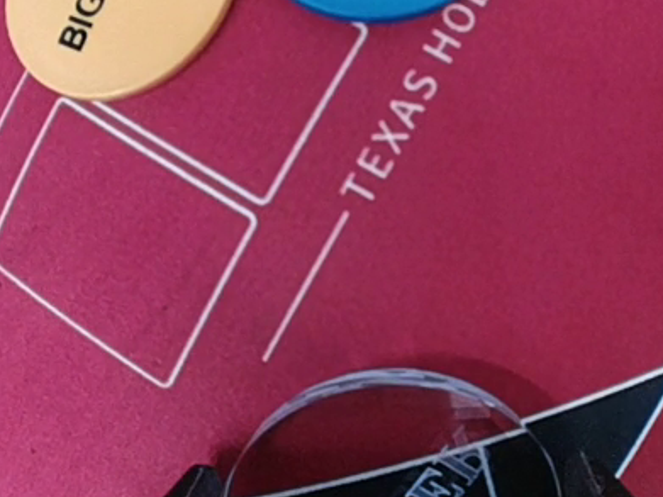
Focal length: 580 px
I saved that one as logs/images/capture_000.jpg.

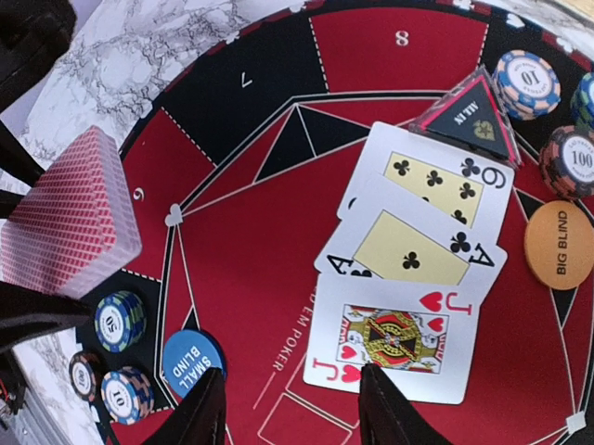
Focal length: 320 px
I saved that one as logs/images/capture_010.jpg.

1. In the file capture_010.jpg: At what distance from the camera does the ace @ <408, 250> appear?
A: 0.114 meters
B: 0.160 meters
B
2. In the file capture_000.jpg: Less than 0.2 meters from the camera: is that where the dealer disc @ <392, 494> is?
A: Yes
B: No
A
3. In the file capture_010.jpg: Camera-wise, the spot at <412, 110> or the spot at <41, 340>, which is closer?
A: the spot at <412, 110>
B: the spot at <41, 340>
A
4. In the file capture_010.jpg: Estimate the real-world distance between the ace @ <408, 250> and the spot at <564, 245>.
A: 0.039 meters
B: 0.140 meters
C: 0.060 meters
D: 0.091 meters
D
